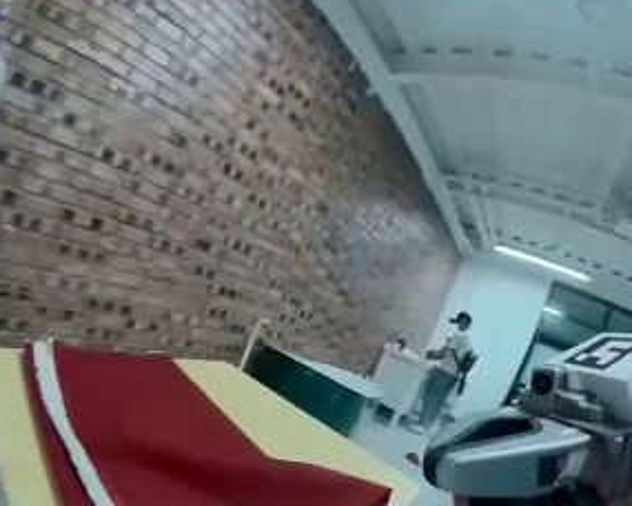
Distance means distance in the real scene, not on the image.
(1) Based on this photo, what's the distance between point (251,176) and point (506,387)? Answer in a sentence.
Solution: The segment joining point (251,176) and point (506,387) has a length of 388.4 cm.
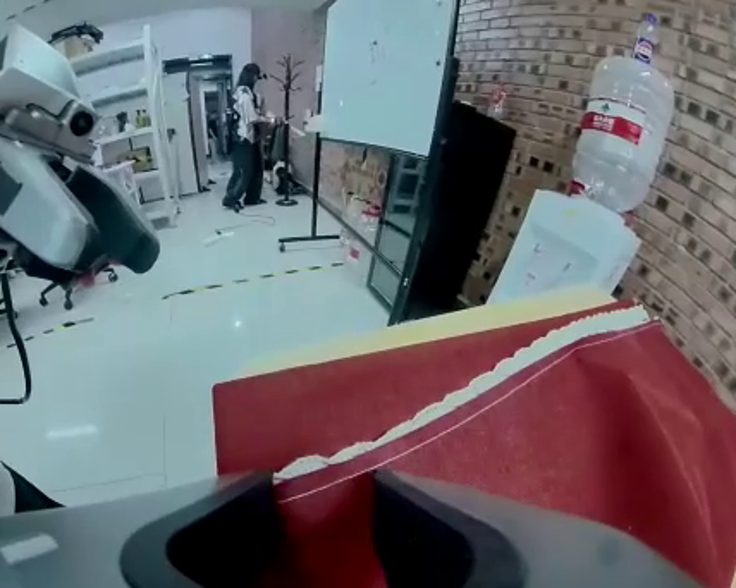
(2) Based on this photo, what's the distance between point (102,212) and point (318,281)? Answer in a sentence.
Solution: The segment joining point (102,212) and point (318,281) has a length of 158.3 cm.
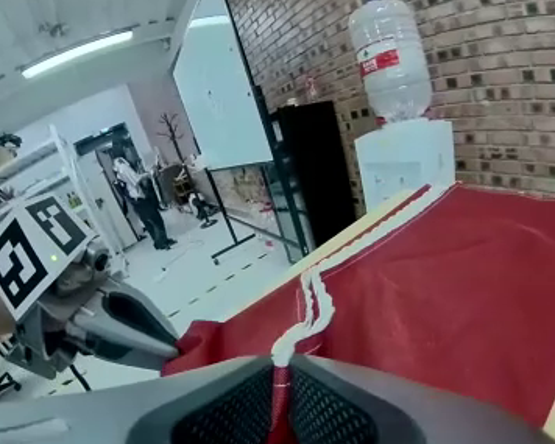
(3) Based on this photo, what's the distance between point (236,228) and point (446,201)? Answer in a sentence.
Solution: The segment joining point (236,228) and point (446,201) has a length of 253.7 cm.
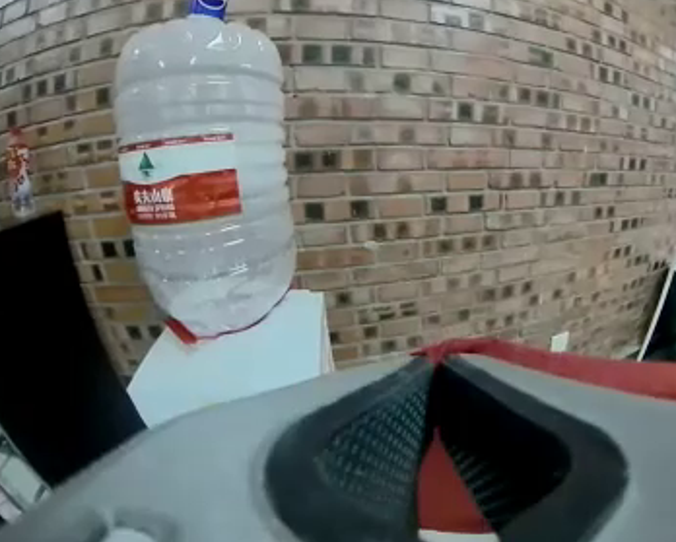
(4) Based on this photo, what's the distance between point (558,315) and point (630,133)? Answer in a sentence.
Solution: The segment joining point (558,315) and point (630,133) has a length of 75.2 cm.
